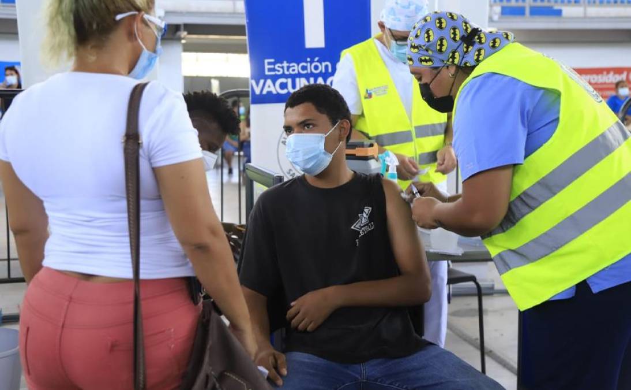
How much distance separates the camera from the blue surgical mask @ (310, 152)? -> I'd estimate 277.1 cm.
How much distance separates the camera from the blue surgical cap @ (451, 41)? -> I'd estimate 230.5 cm.
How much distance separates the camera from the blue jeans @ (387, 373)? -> I'd estimate 252.4 cm.
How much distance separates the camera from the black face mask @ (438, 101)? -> I'd estimate 244.0 cm.
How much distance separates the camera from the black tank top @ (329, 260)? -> I'd estimate 266.8 cm.
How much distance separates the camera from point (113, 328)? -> I'd estimate 192.3 cm.
